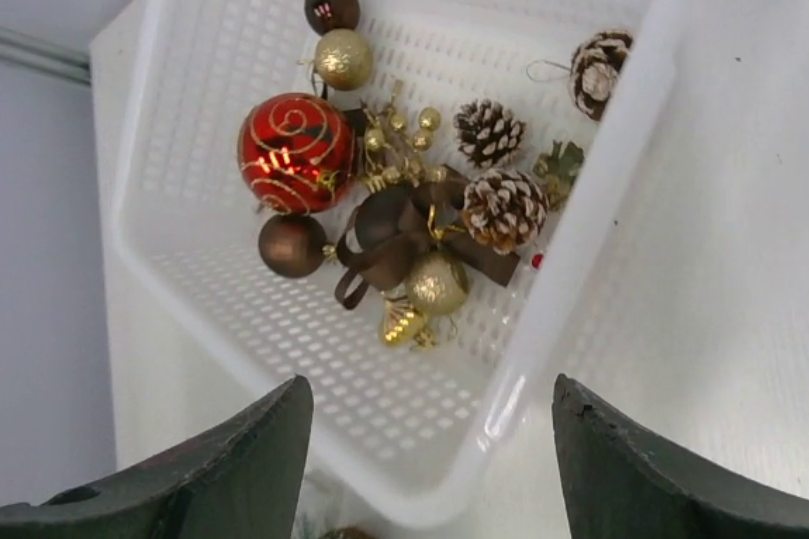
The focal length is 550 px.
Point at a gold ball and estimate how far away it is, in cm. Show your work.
Position in the image: (342, 61)
Endpoints: (343, 30), (343, 90)
Apparent span = 90 - 30 = 60 px
Physical span ~ 3.7 cm
Distance = focal length * physical span / apparent span = 550 * 3.7 / 60 = 33.9 cm
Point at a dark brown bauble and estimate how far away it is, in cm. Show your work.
Position in the image: (329, 2)
Endpoints: (306, 9), (357, 0)
Apparent span = sqrt((357 - 306)**2 + (9 - 0)**2) = 52 px
Physical span ~ 3.5 cm
Distance = focal length * physical span / apparent span = 550 * 3.5 / 52 = 37.0 cm
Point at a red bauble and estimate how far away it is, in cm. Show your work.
Position in the image: (296, 141)
Endpoints: (296, 93), (296, 213)
Apparent span = 213 - 93 = 120 px
Physical span ~ 7.2 cm
Distance = focal length * physical span / apparent span = 550 * 7.2 / 120 = 33.0 cm
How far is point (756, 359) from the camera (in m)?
0.247
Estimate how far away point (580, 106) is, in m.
0.260
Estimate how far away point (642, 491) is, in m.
0.084
